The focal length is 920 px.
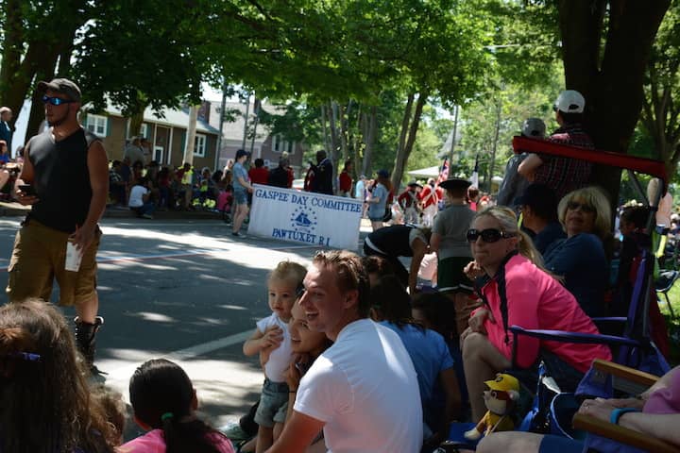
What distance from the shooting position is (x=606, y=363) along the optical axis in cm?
377

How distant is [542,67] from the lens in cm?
2838

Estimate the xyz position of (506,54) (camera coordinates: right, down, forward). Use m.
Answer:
(5.13, -5.30, 28.34)

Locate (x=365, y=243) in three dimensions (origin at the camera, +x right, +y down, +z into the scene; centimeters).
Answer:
(24, 16, 845)

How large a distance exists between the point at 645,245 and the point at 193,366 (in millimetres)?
3845

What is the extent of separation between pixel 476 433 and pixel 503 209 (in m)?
1.58

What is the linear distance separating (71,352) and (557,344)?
103 inches

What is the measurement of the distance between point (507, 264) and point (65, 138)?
3142 millimetres

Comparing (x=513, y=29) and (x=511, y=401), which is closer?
(x=511, y=401)

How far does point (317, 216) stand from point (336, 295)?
16.6 meters

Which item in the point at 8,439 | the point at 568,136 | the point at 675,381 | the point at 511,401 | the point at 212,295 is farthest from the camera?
the point at 212,295

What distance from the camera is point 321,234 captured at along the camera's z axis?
1989 cm

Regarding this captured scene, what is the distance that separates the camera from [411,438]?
331 cm

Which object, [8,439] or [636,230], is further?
[636,230]

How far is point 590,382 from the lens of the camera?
392 cm

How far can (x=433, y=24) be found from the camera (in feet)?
87.6

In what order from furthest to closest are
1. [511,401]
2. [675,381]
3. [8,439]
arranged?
[511,401] → [675,381] → [8,439]

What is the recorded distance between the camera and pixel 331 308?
3375 mm

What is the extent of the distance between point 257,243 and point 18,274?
12039 millimetres

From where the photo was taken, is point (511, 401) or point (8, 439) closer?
point (8, 439)

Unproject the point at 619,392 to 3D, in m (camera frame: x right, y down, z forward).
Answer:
(1.18, 0.70, 3.89)

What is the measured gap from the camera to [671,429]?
2.82m

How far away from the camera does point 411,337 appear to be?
4699mm
